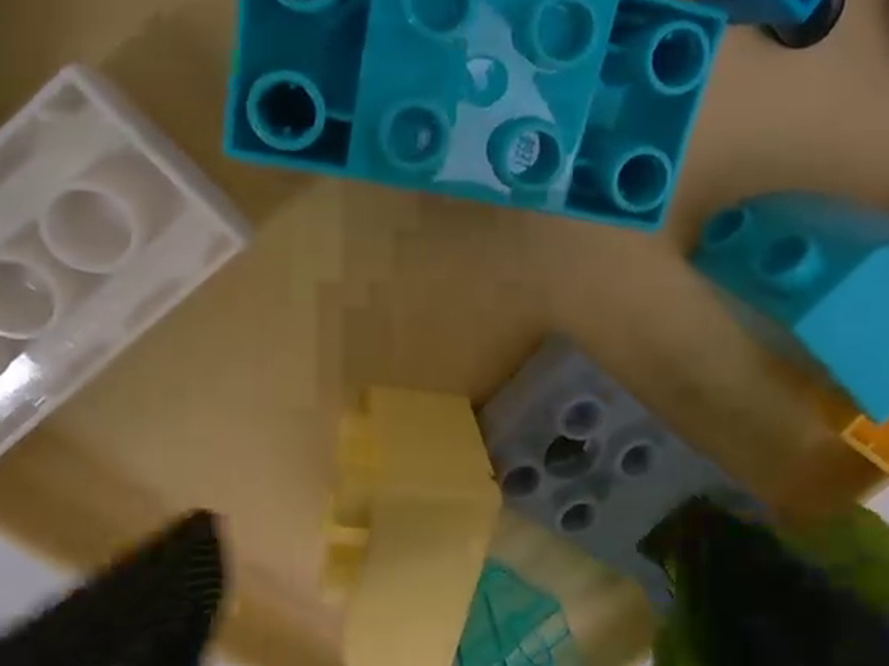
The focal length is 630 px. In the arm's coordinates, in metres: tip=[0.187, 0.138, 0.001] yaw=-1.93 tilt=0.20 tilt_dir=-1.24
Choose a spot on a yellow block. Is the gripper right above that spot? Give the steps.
Yellow block: at (418, 499)
Going straight down, the gripper lands at: (454, 512)
Gap right in the picture ≈ -0.006 m
Gap up in the picture ≈ 0.003 m
Picture right, in the arm's axes = (cos(yaw), sin(yaw)) = (cos(-1.93), sin(-1.93)) = (-0.352, -0.936)
Picture up, in the arm's axes = (-sin(yaw), cos(yaw)) = (0.936, -0.352)
Move = gap right × picture right + gap up × picture up = -0.006 × (-0.352, -0.936) + 0.003 × (0.936, -0.352) = (0.005, 0.005) m
Target = tip + move = (0.187, 0.138) + (0.005, 0.005) = (0.192, 0.143) m
Distance to move = √(0.005² + 0.005²) = 0.007 m
Lined up (within 0.02 m)? 0.007 < 0.02, so yes
